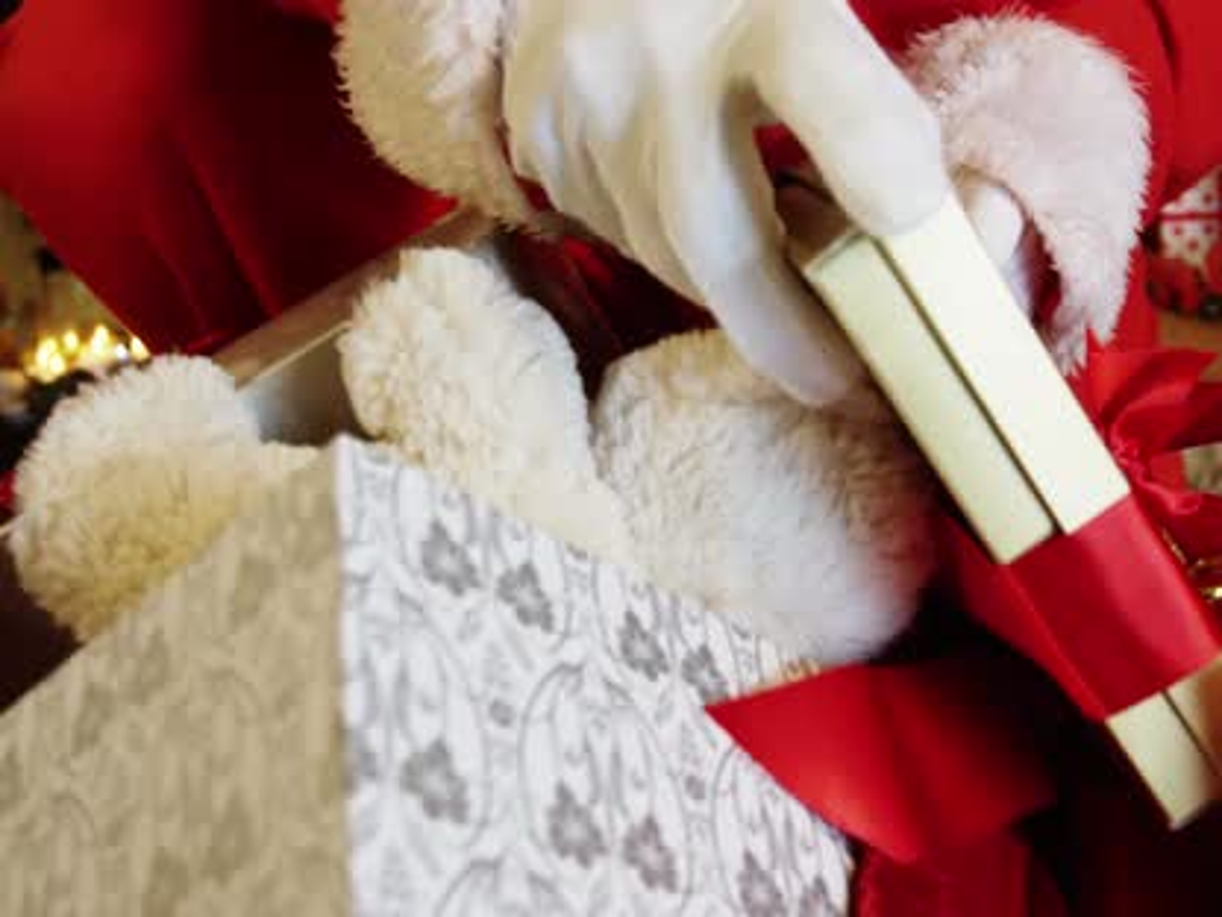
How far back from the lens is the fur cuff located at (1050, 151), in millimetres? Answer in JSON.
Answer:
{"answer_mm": 1082}
